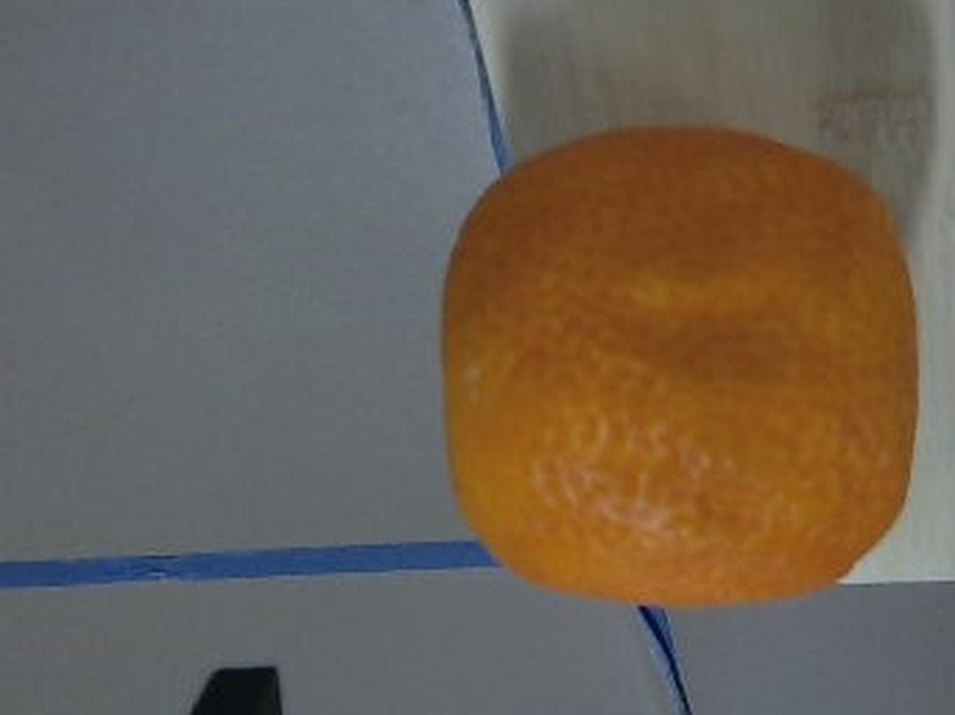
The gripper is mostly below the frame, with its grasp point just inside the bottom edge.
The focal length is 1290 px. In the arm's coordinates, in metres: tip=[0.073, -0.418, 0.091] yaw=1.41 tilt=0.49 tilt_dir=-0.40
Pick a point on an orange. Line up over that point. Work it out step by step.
Orange: at (679, 339)
Where the gripper would land: (675, 569)
Gap right in the picture ≈ -0.001 m
Gap up in the picture ≈ 0.032 m
Picture right, in the arm's axes = (cos(yaw), sin(yaw)) = (cos(1.41), sin(1.41)) = (0.160, 0.987)
Picture up, in the arm's axes = (-sin(yaw), cos(yaw)) = (-0.987, 0.160)
Move = gap right · picture right + gap up · picture up = -0.001 · (0.160, 0.987) + 0.032 · (-0.987, 0.160) = (-0.032, 0.004) m
Goal = tip + move = (0.073, -0.418) + (-0.032, 0.004) = (0.041, -0.414) m
Distance to move = √((-0.032)² + 0.004²) = 0.032 m
Lined up before moving (within 0.02 m)? 0.032 ≥ 0.02, so no
